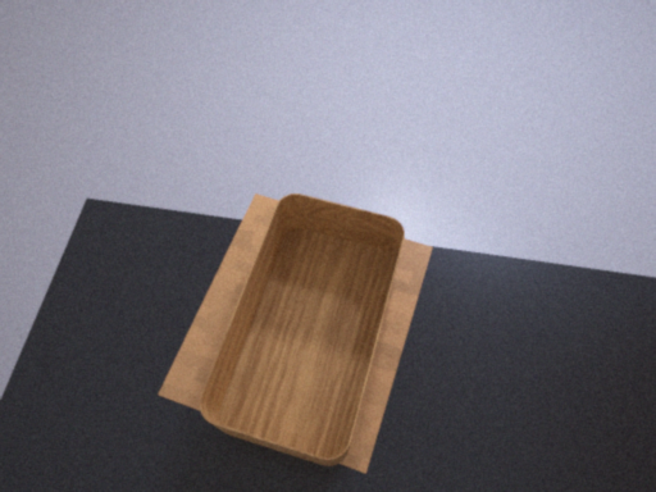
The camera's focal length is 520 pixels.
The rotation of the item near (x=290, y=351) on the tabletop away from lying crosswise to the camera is 73°.
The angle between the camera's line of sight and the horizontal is 64°.
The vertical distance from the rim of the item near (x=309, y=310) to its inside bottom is 9.5 cm.
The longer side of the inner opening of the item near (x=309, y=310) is 29.8 cm.
